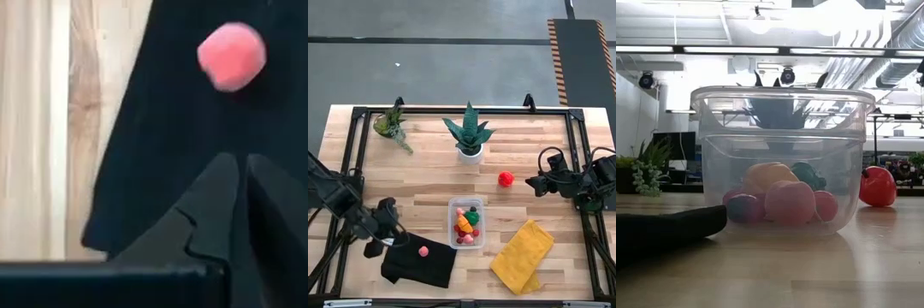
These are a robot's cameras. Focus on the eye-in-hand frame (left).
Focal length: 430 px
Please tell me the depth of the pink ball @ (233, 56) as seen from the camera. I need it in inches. 8.2in
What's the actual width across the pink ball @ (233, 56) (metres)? 0.033m
